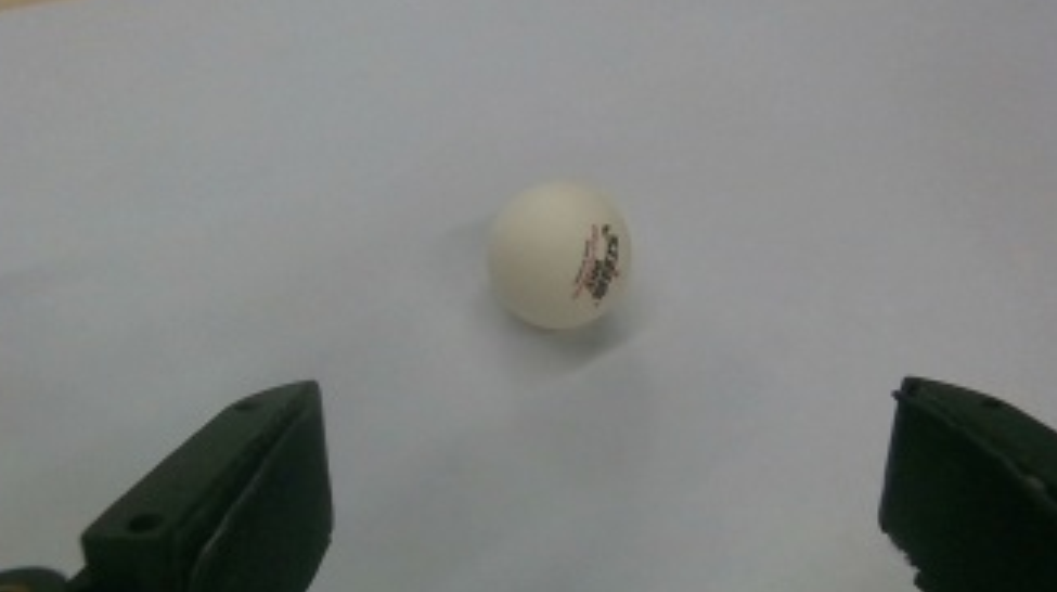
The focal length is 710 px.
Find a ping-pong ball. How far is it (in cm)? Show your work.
Pixel: (557, 235)
Endpoints: (559, 183), (559, 326)
Size in the image = 326 - 183 = 143 px
True size ~ 3.7 cm
Distance = focal length * true size / size in the image = 710 * 3.7 / 143 = 18.4 cm
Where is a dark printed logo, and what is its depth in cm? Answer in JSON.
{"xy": [596, 274], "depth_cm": 18.0}
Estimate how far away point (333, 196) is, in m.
0.224
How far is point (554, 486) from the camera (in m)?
0.182
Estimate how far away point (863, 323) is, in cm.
22.2
